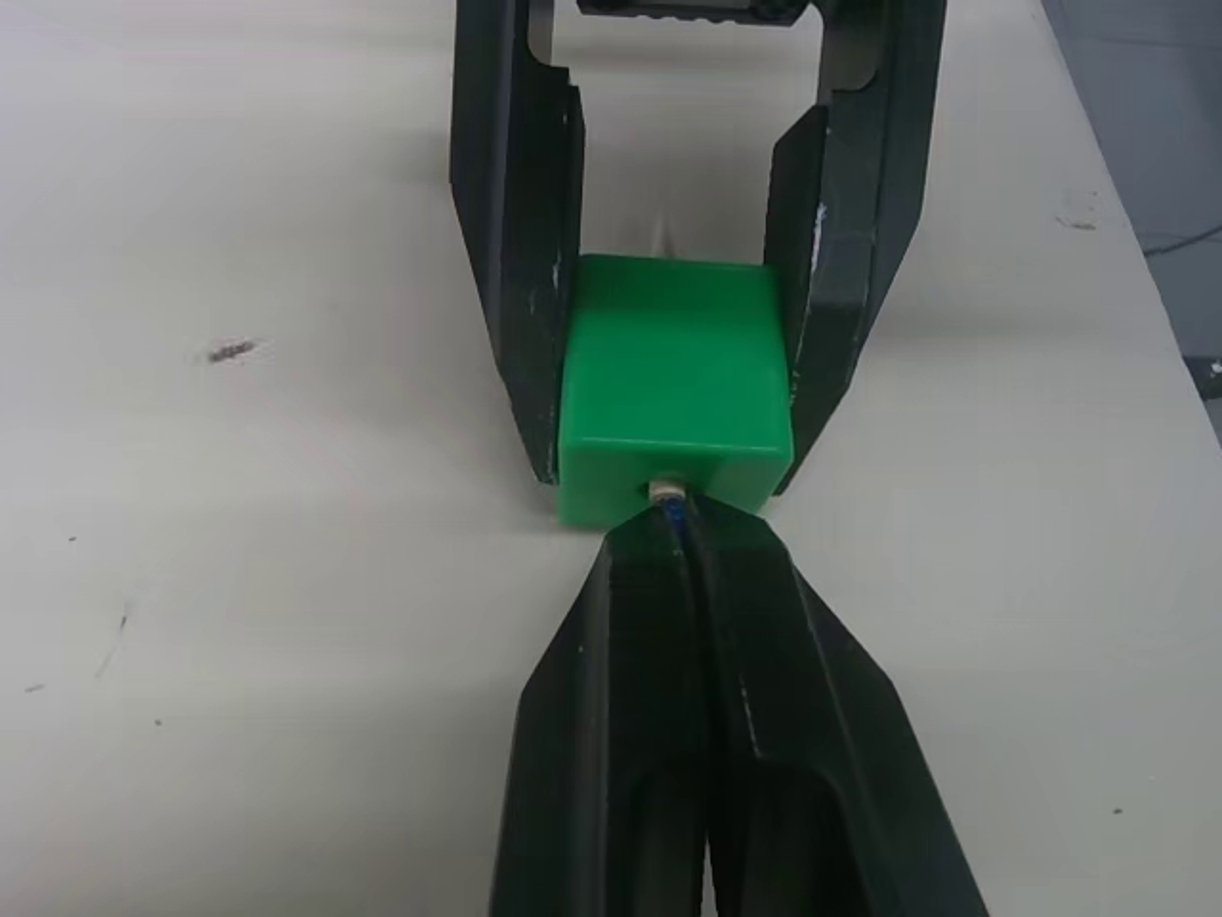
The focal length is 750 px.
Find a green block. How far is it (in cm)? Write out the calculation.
Position in the image: (676, 377)
Endpoints: (564, 391), (787, 391)
Apparent size = 787 - 564 = 223 px
Physical size ≈ 2.8 cm
Depth = focal length * physical size / apparent size = 750 * 2.8 / 223 = 9.4 cm
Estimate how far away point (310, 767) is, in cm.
10.2
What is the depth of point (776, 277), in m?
0.103
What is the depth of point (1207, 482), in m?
0.127
